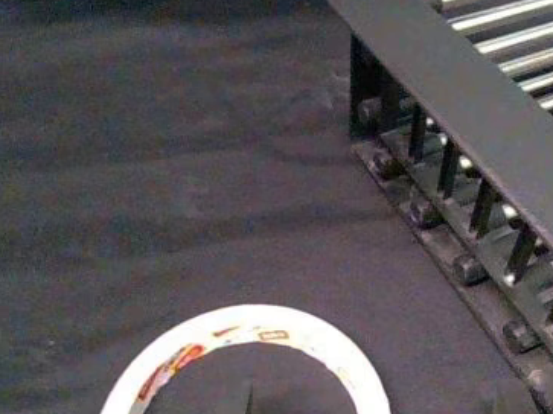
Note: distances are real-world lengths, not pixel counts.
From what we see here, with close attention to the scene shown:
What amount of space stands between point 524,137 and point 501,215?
80 millimetres

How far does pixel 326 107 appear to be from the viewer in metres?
0.31

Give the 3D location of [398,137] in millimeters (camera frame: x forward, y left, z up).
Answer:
(261, -54, 31)

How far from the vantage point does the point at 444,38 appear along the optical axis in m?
0.19

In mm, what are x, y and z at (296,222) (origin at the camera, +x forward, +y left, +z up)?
(260, -9, -7)

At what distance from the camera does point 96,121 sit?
319 millimetres

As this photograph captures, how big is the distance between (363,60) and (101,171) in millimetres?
132

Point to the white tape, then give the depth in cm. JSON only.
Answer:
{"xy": [154, 378], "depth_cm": 21.1}

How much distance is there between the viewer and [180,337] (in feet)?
0.71

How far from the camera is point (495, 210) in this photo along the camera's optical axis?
0.763ft

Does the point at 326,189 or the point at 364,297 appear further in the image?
the point at 326,189

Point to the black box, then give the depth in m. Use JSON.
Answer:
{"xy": [549, 192], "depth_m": 0.144}

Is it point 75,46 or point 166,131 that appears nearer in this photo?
point 166,131

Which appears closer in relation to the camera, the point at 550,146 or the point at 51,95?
the point at 550,146

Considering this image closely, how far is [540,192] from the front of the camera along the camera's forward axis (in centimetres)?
14.4

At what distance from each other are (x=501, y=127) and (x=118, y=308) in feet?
0.52

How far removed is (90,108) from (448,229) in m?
0.20

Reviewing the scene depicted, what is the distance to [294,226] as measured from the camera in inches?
10.20

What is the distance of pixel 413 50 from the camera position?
0.19 metres
